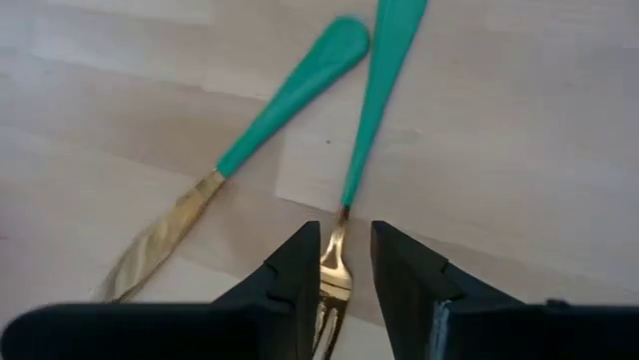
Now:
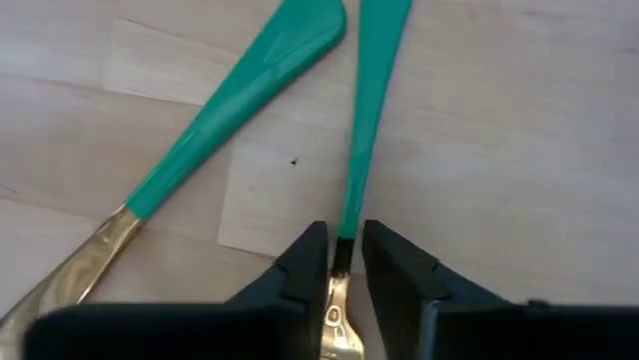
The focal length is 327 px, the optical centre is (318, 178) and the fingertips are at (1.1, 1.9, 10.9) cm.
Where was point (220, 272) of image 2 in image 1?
[277, 214]
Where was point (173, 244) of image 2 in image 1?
[247, 195]
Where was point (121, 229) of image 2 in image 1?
[209, 186]
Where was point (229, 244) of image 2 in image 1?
[284, 197]
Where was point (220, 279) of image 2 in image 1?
[277, 223]
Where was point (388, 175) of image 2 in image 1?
[392, 156]
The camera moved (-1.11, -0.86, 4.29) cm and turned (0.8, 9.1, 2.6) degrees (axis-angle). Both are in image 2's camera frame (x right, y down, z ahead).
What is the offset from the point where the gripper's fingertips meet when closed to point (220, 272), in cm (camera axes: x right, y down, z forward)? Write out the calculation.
Same point in image 1: (277, 214)
Lens distortion: small
Without the rotation = (277, 214) rotated by (-0.8, -9.1, -2.6) degrees = (224, 223)
Disparity in y = 223 - 272 = -49 px
Pixels from centre = 223 - 178 = 45 px
Depth = (focal length * move down - pixels from centre * move ahead) / disparity = (327 * (-0.86) - 45 * 4.29) / (-49) = (-281.22 - 193.05) / (-49) = -474.27 / (-49) = 9.7 cm
Right of the camera = (x - centre x) * depth / focal length = (220 - 318) * 9.7 / 327 = -2.9 cm
Down from the camera = (y - centre y) * depth / focal length = (272 - 178) * 9.7 / 327 = 2.8 cm
From the fingertips = (right, down, depth) - fingertips = (-2.9, 2.8, 9.7) - (1.1, 1.9, 10.9) = (-4.0, 0.9, -1.2) cm
Would closing now pinch that exact spot? maybe
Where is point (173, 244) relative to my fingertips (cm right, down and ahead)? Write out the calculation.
Same point in image 1: (247, 195)
Lens distortion: small
Without the rotation = (247, 195) rotated by (-0.8, -9.1, -2.6) degrees = (191, 205)
Disparity in y = 205 - 244 = -39 px
Pixels from centre = 205 - 178 = 27 px
Depth = (focal length * move down - pixels from centre * move ahead) / disparity = (327 * (-0.86) - 27 * 4.29) / (-39) = (-281.22 - 115.83) / (-39) = -397.05 / (-39) = 10.2 cm
Right of the camera = (x - centre x) * depth / focal length = (173 - 318) * 10.2 / 327 = -4.5 cm
Down from the camera = (y - centre y) * depth / focal length = (244 - 178) * 10.2 / 327 = 2.1 cm
From the fingertips = (right, down, depth) - fingertips = (-4.5, 2.1, 10.2) - (1.1, 1.9, 10.9) = (-5.6, 0.2, -0.7) cm
Would closing now pinch that exact spot? no
